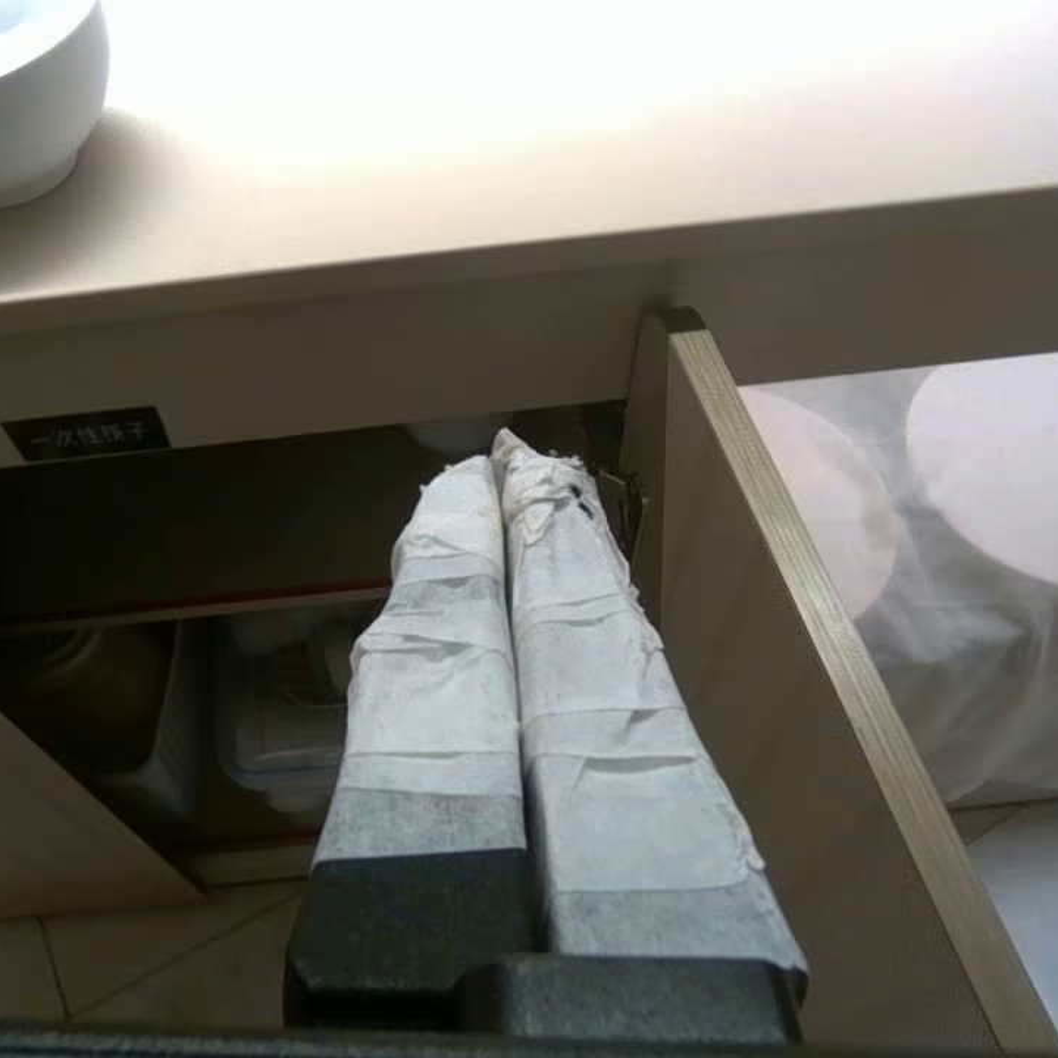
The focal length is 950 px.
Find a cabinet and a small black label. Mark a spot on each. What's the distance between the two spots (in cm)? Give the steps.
Cabinet: at (182, 588), depth: about 73.5 cm
Small black label: at (85, 437), depth: about 39.8 cm
Offset across the image: about 9.5 cm
Depth offset = 73.5 - 39.8 = 33.7 cm
Distance = sqrt(offset across the image^2 + depth offset^2) = sqrt(9.5^2 + 33.7^2) = 35.0 cm
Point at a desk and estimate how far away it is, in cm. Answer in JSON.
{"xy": [359, 219], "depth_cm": 33.3}
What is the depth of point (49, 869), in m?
0.875
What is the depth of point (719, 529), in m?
0.335
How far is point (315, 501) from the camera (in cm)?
77.0
